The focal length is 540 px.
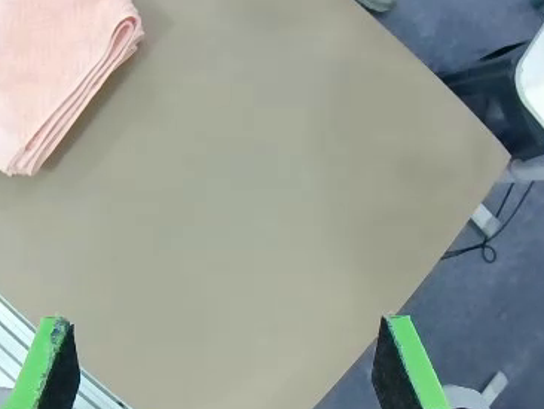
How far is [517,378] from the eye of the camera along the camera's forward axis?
174.5 centimetres

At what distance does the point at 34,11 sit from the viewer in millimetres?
561

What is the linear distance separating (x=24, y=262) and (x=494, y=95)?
46.63 inches

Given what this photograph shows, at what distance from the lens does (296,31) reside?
0.671 meters

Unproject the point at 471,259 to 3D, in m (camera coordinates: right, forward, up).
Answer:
(0.662, 1.690, -0.182)

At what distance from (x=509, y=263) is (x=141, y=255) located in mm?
1452

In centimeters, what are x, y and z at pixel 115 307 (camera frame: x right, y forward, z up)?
(-19.4, 64.3, -13.0)

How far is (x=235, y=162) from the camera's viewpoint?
2.172 ft

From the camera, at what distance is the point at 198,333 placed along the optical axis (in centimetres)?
65.9

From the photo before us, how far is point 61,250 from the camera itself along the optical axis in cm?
63.2

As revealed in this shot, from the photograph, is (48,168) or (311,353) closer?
(48,168)

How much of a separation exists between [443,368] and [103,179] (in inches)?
57.02

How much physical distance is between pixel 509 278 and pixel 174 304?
1.424 metres

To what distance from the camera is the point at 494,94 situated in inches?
51.51

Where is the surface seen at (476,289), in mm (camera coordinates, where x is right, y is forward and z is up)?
(687, 1700, -283)

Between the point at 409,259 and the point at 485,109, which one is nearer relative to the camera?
the point at 409,259

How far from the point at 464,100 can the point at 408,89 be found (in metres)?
0.869

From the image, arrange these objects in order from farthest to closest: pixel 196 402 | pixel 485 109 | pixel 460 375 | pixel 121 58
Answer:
1. pixel 460 375
2. pixel 485 109
3. pixel 196 402
4. pixel 121 58

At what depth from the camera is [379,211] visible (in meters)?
0.691

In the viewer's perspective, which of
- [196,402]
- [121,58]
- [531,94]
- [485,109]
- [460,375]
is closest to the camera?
[121,58]

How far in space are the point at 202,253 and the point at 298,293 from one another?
0.430 ft

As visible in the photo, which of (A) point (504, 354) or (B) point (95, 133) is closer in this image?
(B) point (95, 133)

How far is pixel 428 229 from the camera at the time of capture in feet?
2.305
